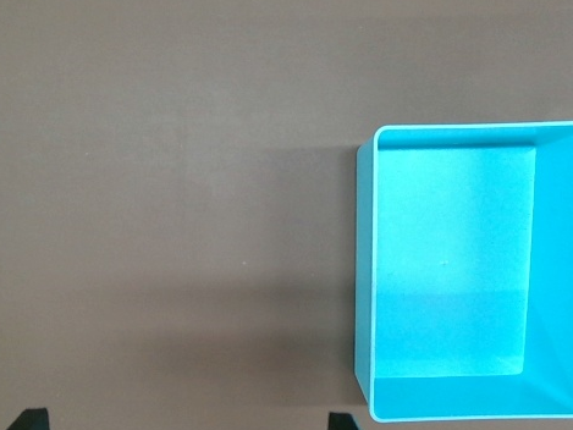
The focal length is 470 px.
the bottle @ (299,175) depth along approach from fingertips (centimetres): bottle not found
